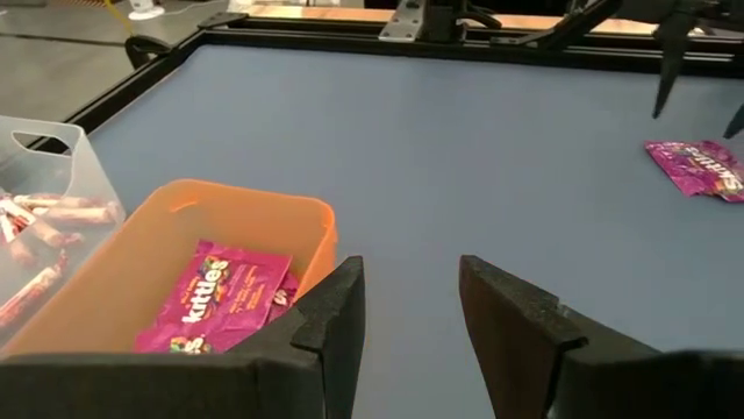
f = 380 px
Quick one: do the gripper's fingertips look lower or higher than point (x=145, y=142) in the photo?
In the photo, the gripper's fingertips appear lower than point (x=145, y=142).
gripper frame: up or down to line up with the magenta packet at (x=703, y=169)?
For pointing at the magenta packet at (x=703, y=169), the required vertical shift in the gripper's frame is down.
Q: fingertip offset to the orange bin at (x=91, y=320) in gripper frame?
Your fingertips get to the orange bin at (x=91, y=320) if you move the hand 170 millimetres left, 73 millimetres down and 79 millimetres forward.
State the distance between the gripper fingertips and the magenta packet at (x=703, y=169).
The distance from the fingertips to the magenta packet at (x=703, y=169) is 363 millimetres.
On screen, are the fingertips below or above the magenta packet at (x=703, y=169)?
In the frame, the fingertips are below the magenta packet at (x=703, y=169).
